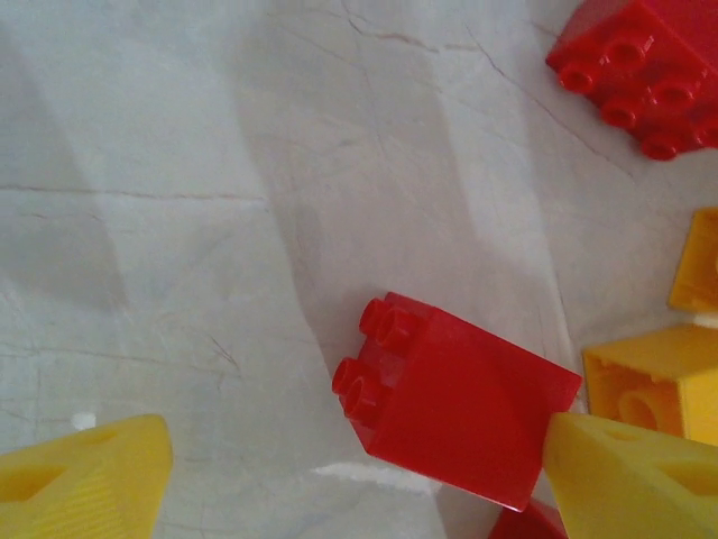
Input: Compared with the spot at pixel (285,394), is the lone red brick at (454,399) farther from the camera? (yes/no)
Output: no
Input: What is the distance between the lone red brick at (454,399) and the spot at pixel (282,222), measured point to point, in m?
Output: 0.058 m
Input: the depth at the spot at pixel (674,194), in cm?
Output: 13.2 cm
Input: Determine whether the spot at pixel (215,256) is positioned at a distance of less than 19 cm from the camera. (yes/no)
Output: yes
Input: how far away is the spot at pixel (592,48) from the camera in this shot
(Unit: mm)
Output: 106 mm
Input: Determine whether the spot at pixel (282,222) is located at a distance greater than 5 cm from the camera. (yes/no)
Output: yes
